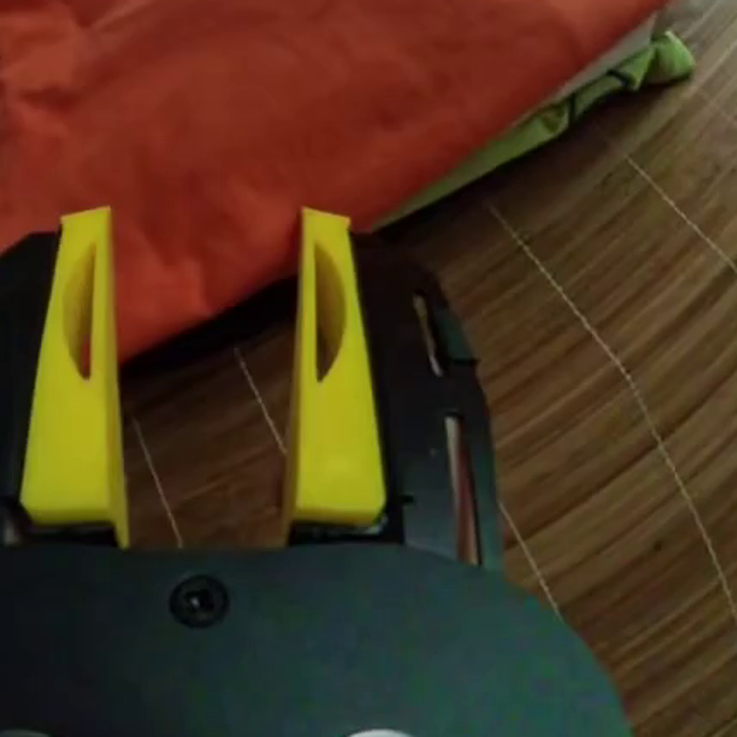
<question>From this vantage point, how far off is pixel (636, 162)?</question>
<answer>27.0 cm</answer>
<question>Depth to pixel (569, 315), please.</question>
<answer>26.7 cm</answer>
<question>Checking: how far is pixel (412, 81) from my camera right now?</question>
<answer>20.9 cm</answer>
<question>At what distance from the camera does pixel (45, 4) appear?</question>
<answer>25.0 cm</answer>
<question>Estimate depth: pixel (99, 42).</question>
<answer>24.1 cm</answer>
